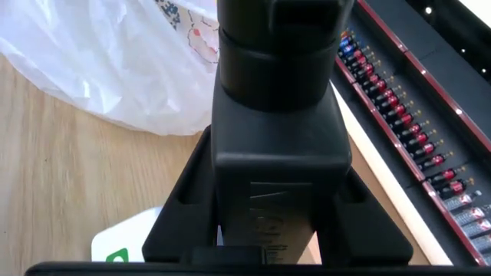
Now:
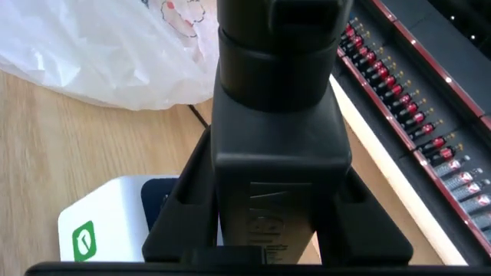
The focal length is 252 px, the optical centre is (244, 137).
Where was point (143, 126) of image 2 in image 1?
[167, 150]
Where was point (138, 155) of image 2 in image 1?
[162, 178]
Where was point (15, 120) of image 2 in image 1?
[59, 143]
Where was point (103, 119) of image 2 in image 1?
[132, 142]
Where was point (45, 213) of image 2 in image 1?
[80, 235]
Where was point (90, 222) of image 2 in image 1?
[124, 250]
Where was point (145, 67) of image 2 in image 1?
[178, 96]
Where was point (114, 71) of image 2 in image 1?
[149, 99]
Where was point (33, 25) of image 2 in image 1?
[85, 57]
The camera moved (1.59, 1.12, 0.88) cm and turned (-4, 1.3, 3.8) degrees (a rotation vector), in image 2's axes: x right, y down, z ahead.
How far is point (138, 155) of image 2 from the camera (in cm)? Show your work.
In image 1: (162, 178)
Lens distortion: small
With the camera's turn undone = (162, 178) rotated by (4, -1.3, -3.8) degrees = (159, 166)
Shift in x = 159 - 138 = 21 px
Pixels from centre = 159 - 244 = -85 px
Depth = (focal length * move right - pixels from centre * move ahead) / shift = (252 * 1.59 - (-85) * 0.88) / 21 = (400.68 - (-74.8)) / 21 = 475.48 / 21 = 22.6 cm
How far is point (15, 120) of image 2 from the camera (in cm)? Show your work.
In image 1: (59, 143)
Lens distortion: small
With the camera's turn undone = (59, 143) rotated by (4, -1.3, -3.8) degrees = (50, 138)
Shift in x = 50 - 15 = 35 px
Pixels from centre = 50 - 244 = -194 px
Depth = (focal length * move right - pixels from centre * move ahead) / shift = (252 * 1.59 - (-194) * 0.88) / 35 = (400.68 - (-170.72)) / 35 = 571.4 / 35 = 16.3 cm
